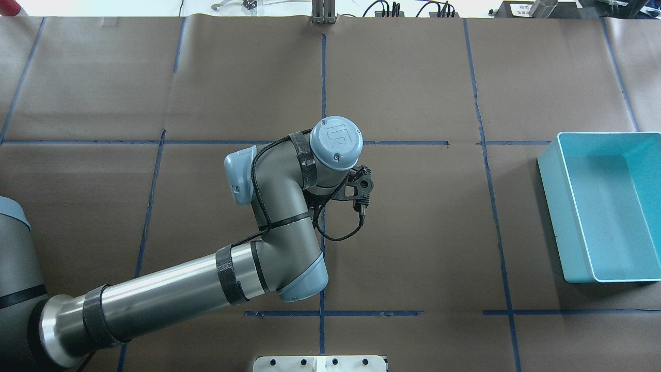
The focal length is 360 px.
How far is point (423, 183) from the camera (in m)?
0.86
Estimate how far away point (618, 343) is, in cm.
74.3
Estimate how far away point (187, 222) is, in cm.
82.5
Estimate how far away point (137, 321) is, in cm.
45.4
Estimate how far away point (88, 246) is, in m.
0.80
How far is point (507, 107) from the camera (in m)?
0.94
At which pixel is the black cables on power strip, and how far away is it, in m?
(449, 11), 1.131 m
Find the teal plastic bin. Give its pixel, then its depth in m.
(602, 189), 0.855 m
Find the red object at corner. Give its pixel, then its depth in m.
(8, 8), 1.141 m
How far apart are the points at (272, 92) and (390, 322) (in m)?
0.63
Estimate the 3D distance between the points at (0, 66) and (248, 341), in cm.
99.3
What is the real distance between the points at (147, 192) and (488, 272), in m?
0.80
